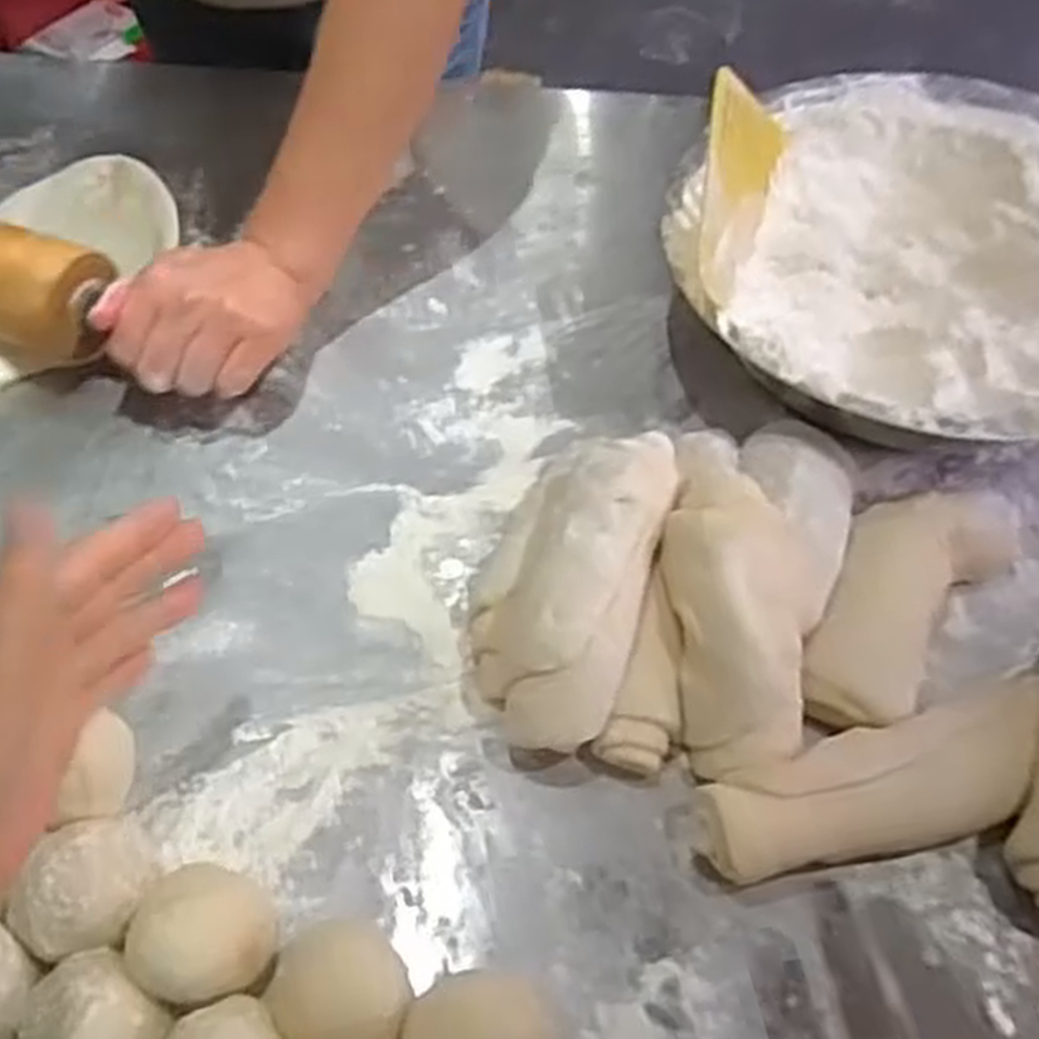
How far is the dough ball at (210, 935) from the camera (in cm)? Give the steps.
Endpoints: (124, 936), (278, 936)
Physical size ≈ 6.2 cm
Apparent size = 278 − 124 = 154 px
Focal length ≈ 1150 px
Distance from the camera = focal length × physical size / apparent size = 1150 × 6.2 / 154 = 46.3 cm
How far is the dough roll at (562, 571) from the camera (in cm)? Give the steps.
Endpoints: (606, 437), (517, 746)
Physical size ≈ 15.2 cm
Apparent size = √((606 − 517)² + (746 − 437)²) = 322 px
Distance from the camera = focal length × physical size / apparent size = 1150 × 15.2 / 322 = 54.3 cm
